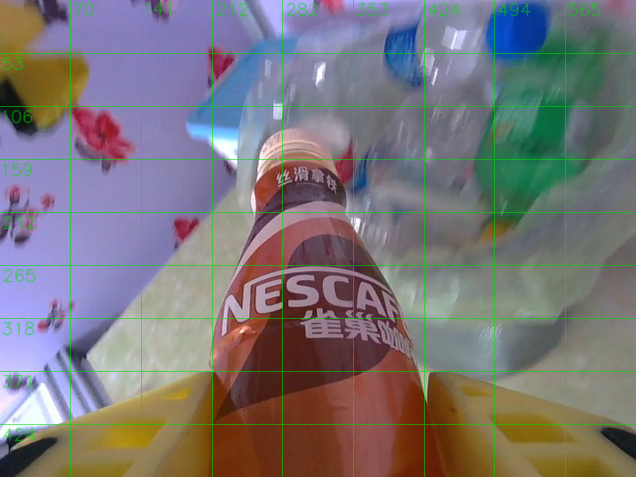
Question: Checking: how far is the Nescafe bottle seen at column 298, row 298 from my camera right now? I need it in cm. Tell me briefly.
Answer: Looks like 8.6 centimetres.

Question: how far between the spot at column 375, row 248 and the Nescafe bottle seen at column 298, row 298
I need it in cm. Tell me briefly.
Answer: 15.9 centimetres

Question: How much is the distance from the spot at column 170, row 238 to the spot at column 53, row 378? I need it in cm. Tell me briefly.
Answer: Straight line: 33.2 centimetres.

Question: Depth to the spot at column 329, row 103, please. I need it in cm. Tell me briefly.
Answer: That's 31.8 centimetres.

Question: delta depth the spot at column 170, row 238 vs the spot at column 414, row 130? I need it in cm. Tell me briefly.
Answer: That's about 54.7 centimetres.

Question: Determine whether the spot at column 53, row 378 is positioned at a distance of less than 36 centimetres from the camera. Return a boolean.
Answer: false

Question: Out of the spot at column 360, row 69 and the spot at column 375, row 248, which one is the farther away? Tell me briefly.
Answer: The spot at column 360, row 69 is more distant.

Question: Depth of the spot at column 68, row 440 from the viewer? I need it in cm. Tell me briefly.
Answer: Roughly 6.3 centimetres.

